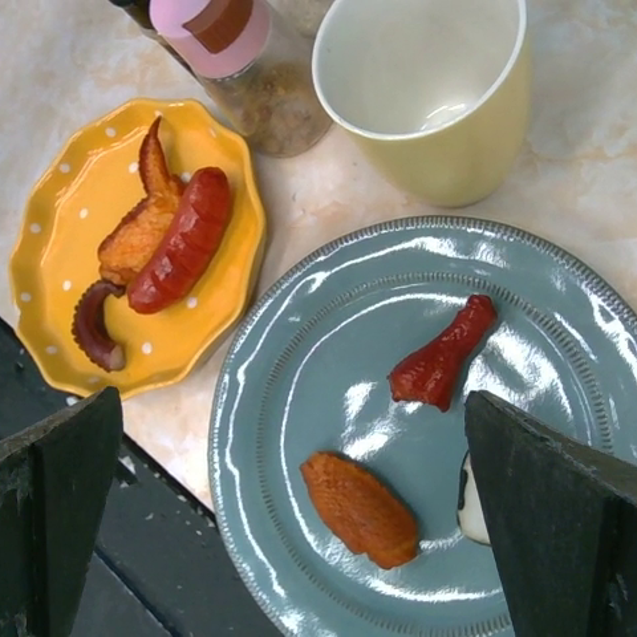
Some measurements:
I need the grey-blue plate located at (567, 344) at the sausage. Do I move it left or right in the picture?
Left.
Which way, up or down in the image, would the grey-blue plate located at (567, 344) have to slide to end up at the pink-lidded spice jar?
Up.
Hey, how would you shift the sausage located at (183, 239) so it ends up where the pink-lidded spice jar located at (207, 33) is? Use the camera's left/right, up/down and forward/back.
2.5 cm to the right, 8.1 cm up, 7.1 cm back.
